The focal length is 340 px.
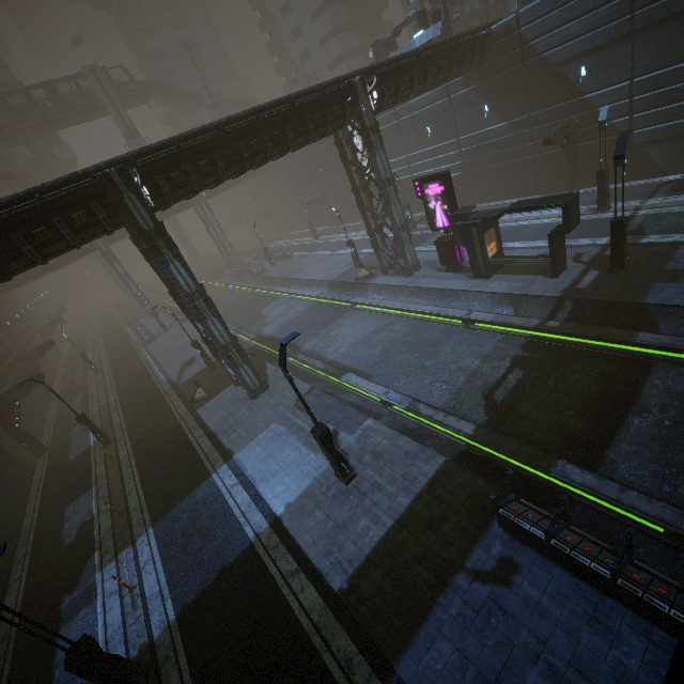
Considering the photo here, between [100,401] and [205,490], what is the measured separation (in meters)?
19.3

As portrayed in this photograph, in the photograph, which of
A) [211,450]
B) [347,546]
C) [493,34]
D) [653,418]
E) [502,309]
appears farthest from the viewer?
[493,34]

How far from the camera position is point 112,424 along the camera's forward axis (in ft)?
76.3

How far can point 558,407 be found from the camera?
1234 cm

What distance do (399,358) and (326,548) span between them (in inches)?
415

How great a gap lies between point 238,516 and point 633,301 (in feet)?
57.1

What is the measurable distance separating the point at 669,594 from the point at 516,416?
665 centimetres

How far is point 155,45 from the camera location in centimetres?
6081

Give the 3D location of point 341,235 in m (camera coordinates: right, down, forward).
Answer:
(-0.07, -13.47, 43.31)

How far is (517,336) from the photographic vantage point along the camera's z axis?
16.2 meters

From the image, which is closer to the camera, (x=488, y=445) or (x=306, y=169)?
(x=488, y=445)

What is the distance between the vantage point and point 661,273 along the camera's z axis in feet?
47.4

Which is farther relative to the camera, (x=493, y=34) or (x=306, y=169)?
(x=306, y=169)

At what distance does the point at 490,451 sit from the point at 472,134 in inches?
1090

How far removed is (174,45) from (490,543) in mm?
87225

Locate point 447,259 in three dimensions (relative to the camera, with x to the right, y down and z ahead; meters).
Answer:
(6.73, -5.30, 21.88)

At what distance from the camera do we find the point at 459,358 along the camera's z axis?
1667 centimetres

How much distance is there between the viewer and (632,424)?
35.5ft

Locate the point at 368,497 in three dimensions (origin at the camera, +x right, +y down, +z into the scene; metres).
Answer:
(0.85, 5.03, 11.06)

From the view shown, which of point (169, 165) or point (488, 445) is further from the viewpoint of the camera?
point (169, 165)

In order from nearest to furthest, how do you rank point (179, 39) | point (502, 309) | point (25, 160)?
1. point (502, 309)
2. point (25, 160)
3. point (179, 39)

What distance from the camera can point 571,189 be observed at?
82.6 feet

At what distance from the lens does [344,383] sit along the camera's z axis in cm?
1827
